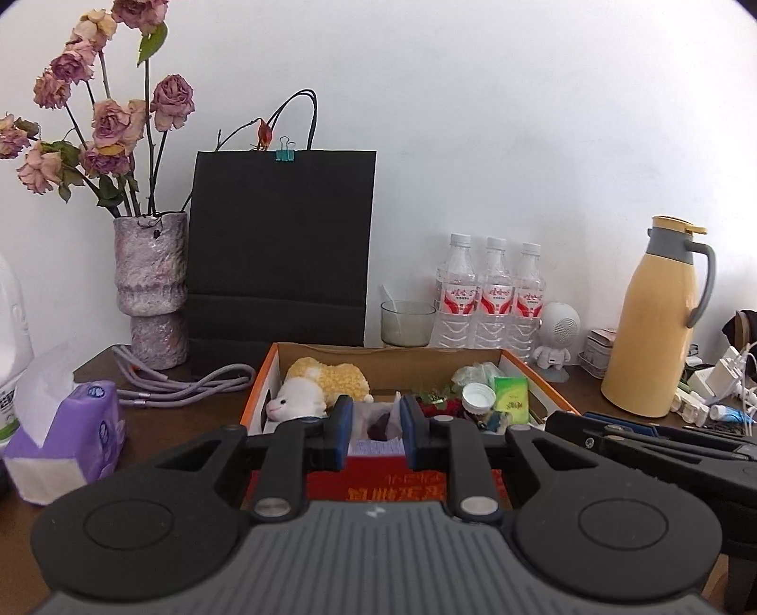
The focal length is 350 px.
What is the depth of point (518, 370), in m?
0.45
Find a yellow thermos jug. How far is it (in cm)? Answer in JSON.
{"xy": [658, 317], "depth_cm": 40.4}
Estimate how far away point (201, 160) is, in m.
0.40
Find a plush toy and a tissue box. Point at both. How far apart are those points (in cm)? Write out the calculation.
Plush toy: at (343, 379), depth ≈ 41.7 cm
Tissue box: at (88, 424), depth ≈ 22.2 cm
Difference across the image ≈ 21.3 cm
Depth difference = 41.7 − 22.2 = 19.5 cm
Straight-line distance = √(difference across the image² + depth difference²) = √(21.3² + 19.5²) = 28.9 cm
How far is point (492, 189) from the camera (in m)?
0.54
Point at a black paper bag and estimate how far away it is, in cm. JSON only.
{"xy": [279, 235], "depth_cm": 43.4}
